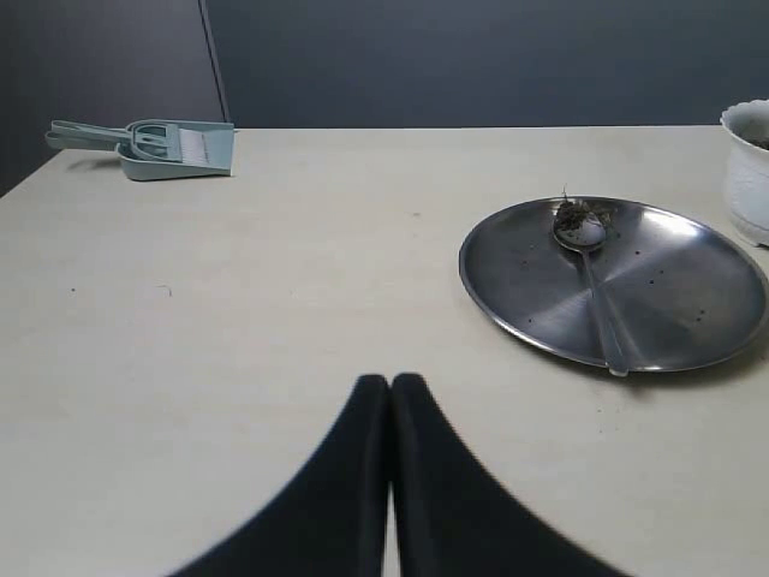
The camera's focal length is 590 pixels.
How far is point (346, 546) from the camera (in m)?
0.063
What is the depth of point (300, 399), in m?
0.348
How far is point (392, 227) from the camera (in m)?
0.505
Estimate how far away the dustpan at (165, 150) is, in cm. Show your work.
Real size ~ 19.8 cm
Endpoints: (59, 150), (233, 150)
Size in the image = 233 - 59 = 174 px
Depth = focal length * real size / size in the image = 590 * 19.8 / 174 = 67.1 cm
